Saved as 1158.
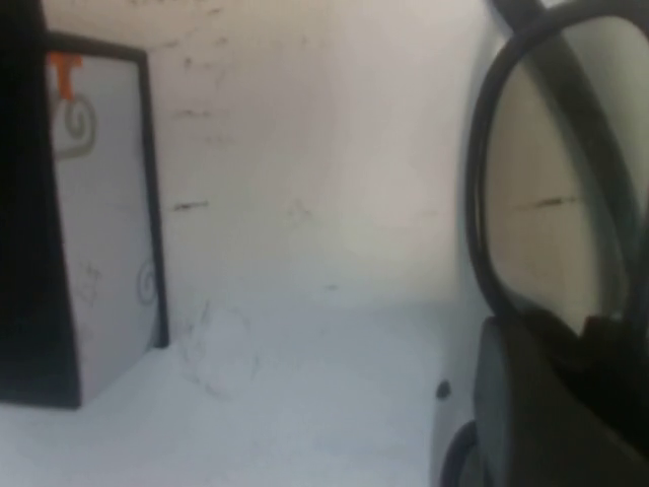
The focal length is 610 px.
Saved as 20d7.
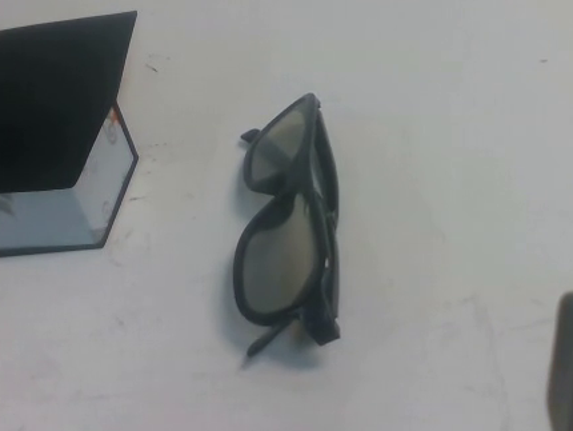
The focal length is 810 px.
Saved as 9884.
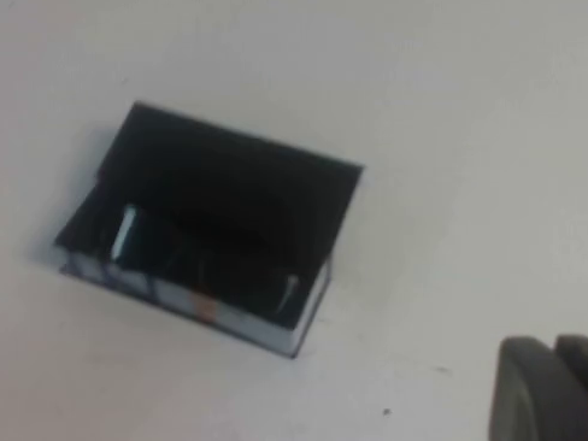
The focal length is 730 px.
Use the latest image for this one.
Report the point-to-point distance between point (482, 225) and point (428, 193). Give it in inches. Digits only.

1.8

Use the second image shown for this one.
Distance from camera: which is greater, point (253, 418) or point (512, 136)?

point (512, 136)

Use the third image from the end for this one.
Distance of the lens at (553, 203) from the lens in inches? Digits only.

5.0

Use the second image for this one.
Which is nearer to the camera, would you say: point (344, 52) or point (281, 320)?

point (281, 320)

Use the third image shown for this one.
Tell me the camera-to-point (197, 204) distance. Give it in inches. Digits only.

18.9

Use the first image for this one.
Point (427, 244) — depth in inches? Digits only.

5.3

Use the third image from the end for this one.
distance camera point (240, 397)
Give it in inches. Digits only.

6.0

